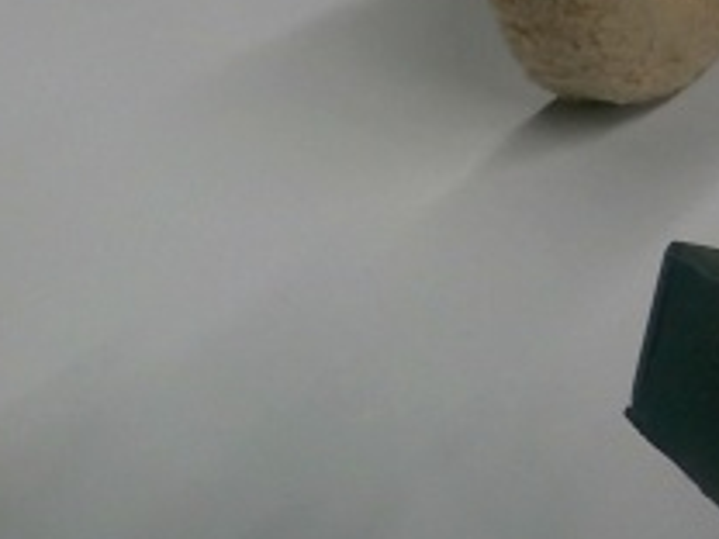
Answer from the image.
**how far the spot at x=682, y=361 from the spot at x=509, y=164
[a] 193 mm [b] 77 mm [c] 122 mm [d] 305 mm**
[c]

**As seen in the photo, which lies farther from the camera: the spot at x=330, y=43 or the spot at x=579, y=399?
[a] the spot at x=330, y=43 [b] the spot at x=579, y=399**
[a]

**Please tell me whether the spot at x=509, y=164 or the spot at x=661, y=392 is farther from the camera.
[a] the spot at x=509, y=164 [b] the spot at x=661, y=392**
[a]

**camera distance: the spot at x=682, y=361 less than the spot at x=579, y=457?
[a] No [b] Yes**
[b]

**Judging from the image, how far is the spot at x=661, y=392 from the spot at x=299, y=222?
[a] 190 mm [b] 108 mm [c] 334 mm**
[b]

